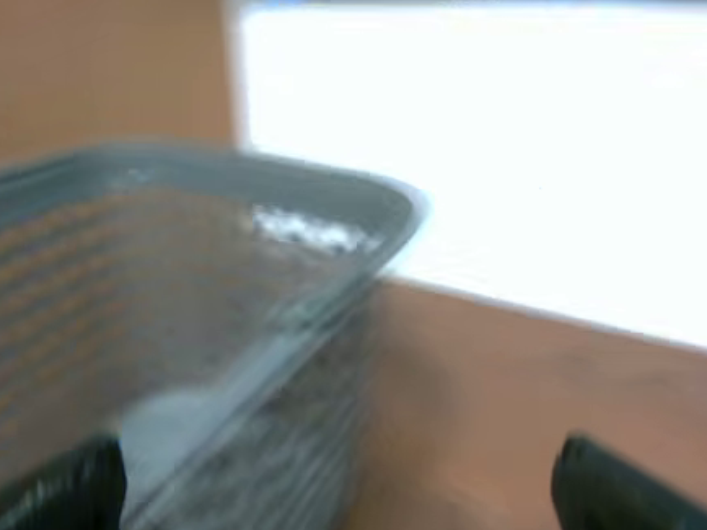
> Where's the grey plastic lattice basket located at (122,289) relative to the claw, left or right?
left
> Tell me how much farther the gripper must advance to line up with the grey plastic lattice basket located at (122,289).
roughly 33.8 centimetres
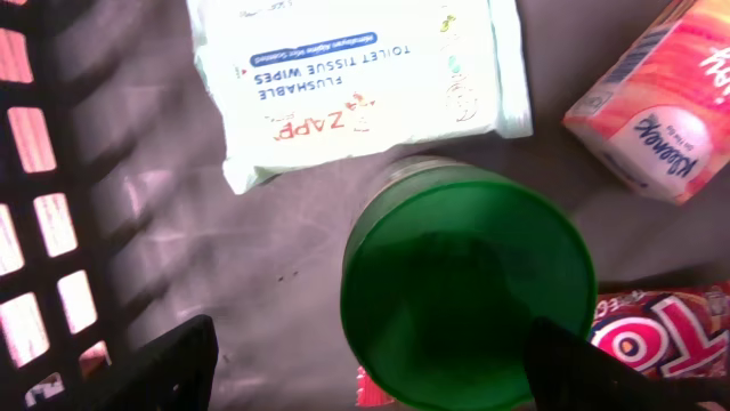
> Where's the red snack packet located at (659,329) relative to the claw, left or right?
right
> Tell me how much farther the gripper must advance to line up with the red snack packet located at (659,329).
roughly 4.8 centimetres
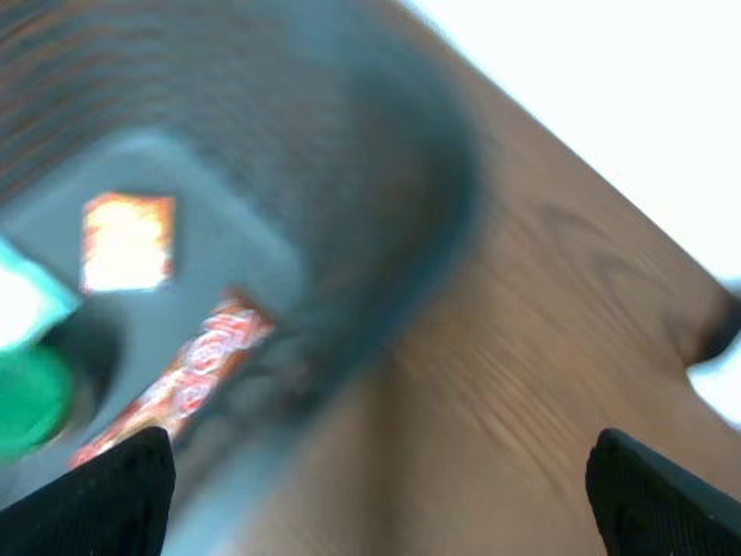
> Where's the red snack packet located at (238,325) relative to the claw, left or right?
left
> Tell me how much farther the gripper must advance to line up with the red snack packet located at (238,325).
roughly 28.5 centimetres
